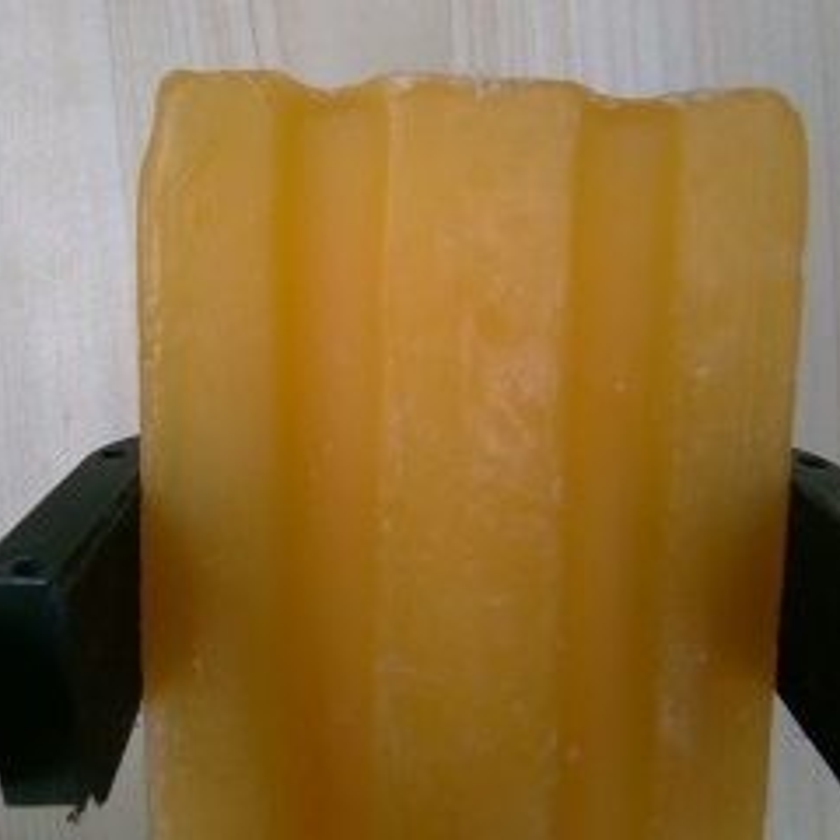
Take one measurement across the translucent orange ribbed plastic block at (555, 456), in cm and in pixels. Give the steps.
Real size ≈ 6.5 cm
Edges: (141, 456), (789, 456)
Apparent size = 789 - 141 = 648 px
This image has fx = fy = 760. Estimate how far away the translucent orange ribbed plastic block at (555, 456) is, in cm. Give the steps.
Distance from the camera = focal length * real size / apparent size = 760 * 6.5 / 648 = 7.6 cm
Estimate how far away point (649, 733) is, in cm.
7.7
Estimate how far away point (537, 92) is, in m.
0.073
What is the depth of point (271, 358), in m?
0.075
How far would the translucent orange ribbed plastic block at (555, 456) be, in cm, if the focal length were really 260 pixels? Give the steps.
Distance from the camera = focal length * real size / apparent size = 260 * 6.5 / 648 = 2.6 cm
